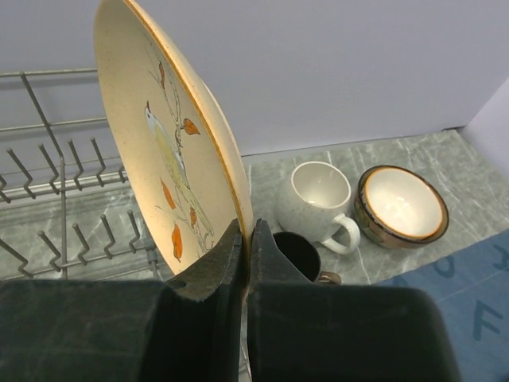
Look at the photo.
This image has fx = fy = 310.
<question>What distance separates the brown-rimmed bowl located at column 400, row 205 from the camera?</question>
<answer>Roughly 465 millimetres from the viewpoint.</answer>
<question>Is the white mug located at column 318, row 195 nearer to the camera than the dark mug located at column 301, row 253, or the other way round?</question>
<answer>The dark mug is nearer.</answer>
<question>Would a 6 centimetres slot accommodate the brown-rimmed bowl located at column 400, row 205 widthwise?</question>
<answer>No</answer>
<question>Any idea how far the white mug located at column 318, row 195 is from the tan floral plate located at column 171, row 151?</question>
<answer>I get 268 millimetres.</answer>
